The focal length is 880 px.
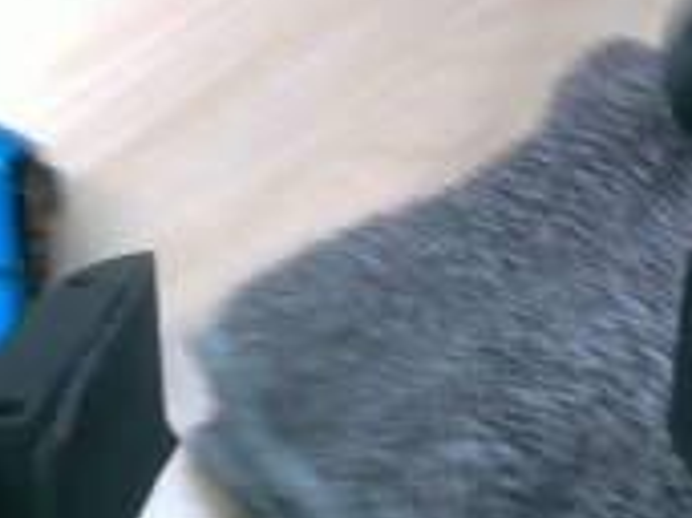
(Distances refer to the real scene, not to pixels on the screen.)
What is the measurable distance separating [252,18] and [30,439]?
163mm

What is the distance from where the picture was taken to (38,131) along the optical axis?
184mm

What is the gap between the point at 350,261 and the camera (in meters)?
0.151

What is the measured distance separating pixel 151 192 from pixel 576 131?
0.086 meters

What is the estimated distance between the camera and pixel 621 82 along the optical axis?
0.589 ft

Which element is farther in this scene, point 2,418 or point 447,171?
point 447,171

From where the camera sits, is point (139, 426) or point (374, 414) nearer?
point (139, 426)

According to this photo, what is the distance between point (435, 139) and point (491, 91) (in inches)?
0.87

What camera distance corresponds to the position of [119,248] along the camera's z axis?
0.554 feet

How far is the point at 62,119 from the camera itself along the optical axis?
7.34 inches

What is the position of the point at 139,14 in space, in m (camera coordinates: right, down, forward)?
(-0.049, -0.058, 0.208)

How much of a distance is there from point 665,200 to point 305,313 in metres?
0.074

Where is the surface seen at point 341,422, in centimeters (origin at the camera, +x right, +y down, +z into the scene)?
(-0.1, 2.3, 12.4)

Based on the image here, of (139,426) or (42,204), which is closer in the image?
(139,426)

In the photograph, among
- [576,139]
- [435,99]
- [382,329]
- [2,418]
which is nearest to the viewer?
[2,418]

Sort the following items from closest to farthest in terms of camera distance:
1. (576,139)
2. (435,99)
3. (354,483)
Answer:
1. (354,483)
2. (576,139)
3. (435,99)

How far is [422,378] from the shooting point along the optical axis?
137mm

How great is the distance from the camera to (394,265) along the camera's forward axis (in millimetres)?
152

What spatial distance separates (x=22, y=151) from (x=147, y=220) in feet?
0.098

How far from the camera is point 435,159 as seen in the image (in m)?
0.192

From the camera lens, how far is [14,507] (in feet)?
0.212

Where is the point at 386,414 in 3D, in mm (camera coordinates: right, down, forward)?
(6, 23, 127)

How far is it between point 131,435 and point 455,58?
15.2cm
